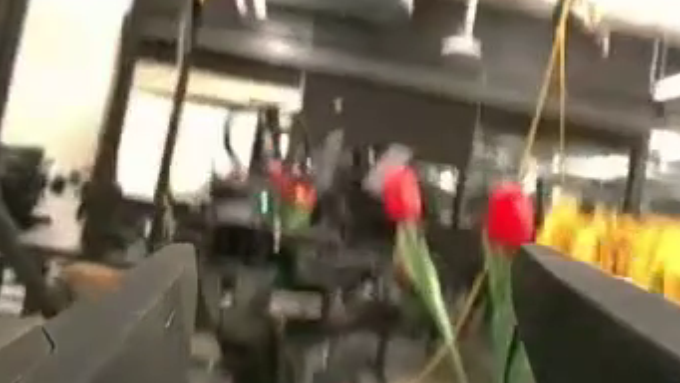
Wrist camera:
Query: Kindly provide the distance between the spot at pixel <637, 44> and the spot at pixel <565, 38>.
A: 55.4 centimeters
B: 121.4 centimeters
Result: A: 55.4 centimeters
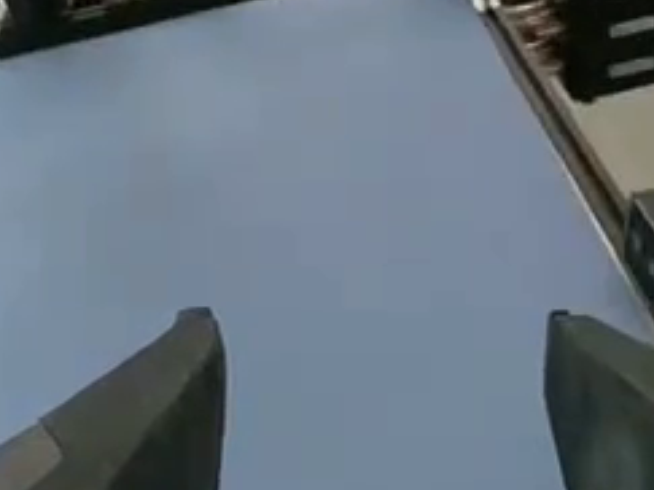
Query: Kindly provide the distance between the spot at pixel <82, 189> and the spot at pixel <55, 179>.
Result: 2.8 centimeters
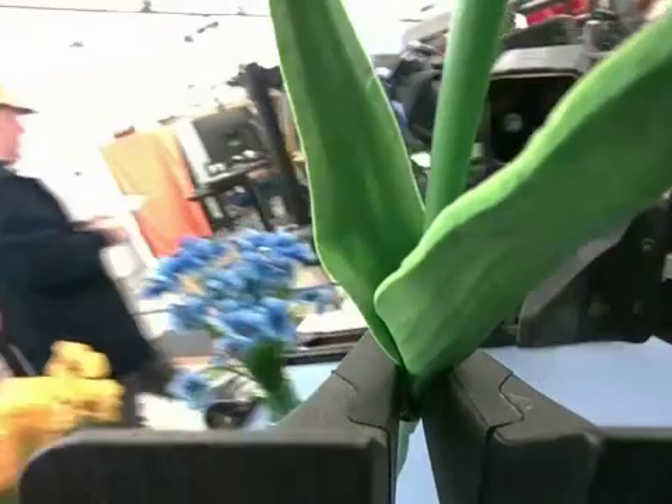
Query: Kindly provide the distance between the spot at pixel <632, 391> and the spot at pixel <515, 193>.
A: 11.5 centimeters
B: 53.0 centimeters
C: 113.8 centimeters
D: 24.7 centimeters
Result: B: 53.0 centimeters
